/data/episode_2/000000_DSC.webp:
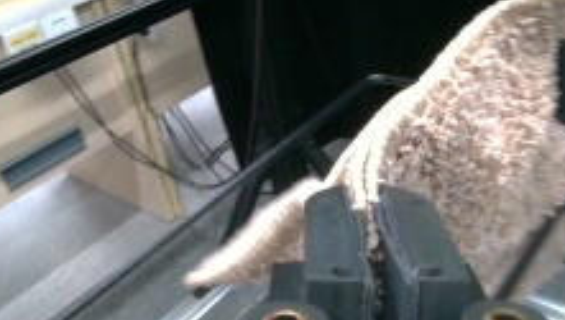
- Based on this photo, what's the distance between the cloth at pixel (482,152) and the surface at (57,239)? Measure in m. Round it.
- ~1.7 m
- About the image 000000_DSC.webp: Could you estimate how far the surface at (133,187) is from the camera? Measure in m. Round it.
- Around 1.7 m.
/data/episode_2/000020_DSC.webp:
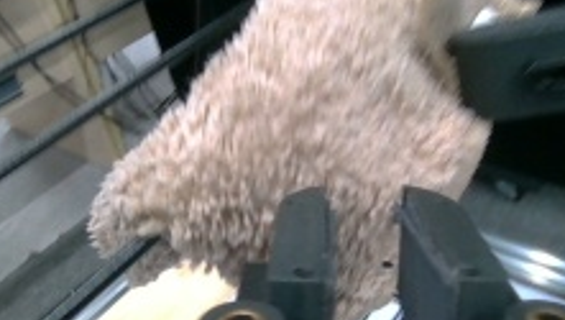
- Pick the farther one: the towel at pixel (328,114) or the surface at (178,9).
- The surface at (178,9).
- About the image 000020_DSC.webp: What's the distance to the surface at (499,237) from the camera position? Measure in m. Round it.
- About 1.3 m from the camera.
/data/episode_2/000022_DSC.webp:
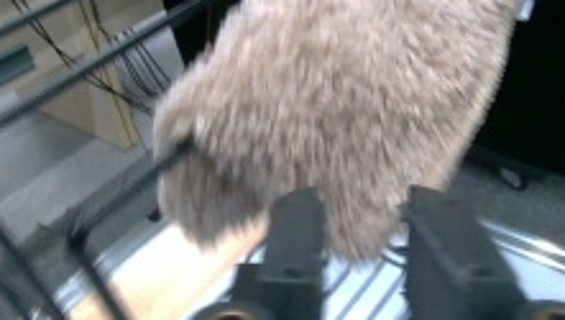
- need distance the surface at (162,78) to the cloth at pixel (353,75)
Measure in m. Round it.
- 1.8 m
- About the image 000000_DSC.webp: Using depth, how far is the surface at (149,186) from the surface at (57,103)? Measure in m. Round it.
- Around 0.4 m.
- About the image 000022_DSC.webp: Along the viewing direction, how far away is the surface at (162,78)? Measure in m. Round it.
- It's roughly 1.9 m from the lens.
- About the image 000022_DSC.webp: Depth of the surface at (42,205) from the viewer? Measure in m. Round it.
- Depth: 1.5 m.
